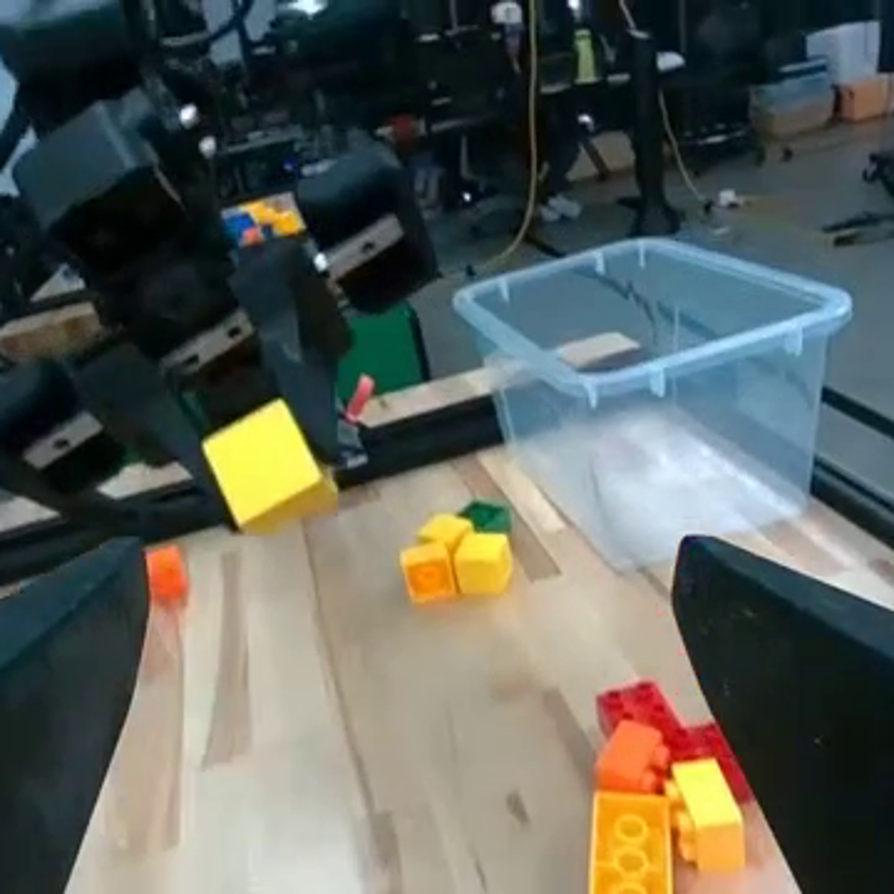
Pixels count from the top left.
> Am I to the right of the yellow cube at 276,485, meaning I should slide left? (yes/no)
Yes
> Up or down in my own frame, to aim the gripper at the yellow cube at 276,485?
It's down.
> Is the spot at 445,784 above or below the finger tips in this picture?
In the picture, the spot at 445,784 is below the finger tips.
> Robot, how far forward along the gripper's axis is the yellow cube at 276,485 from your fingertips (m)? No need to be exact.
About 0.13 m along the axis.
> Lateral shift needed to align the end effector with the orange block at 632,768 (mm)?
Estimate: 113 mm right.
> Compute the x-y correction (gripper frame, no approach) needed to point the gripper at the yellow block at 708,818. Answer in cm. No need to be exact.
Shift 13 cm right and 20 cm down.
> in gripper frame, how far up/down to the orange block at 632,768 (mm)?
It's 207 mm down in the gripper's frame.
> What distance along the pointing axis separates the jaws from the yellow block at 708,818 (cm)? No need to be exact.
Close to 16 cm.
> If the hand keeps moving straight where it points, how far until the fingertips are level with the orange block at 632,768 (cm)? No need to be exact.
19 cm forward.
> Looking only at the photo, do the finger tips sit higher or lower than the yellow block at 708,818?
The finger tips are higher in the photo.
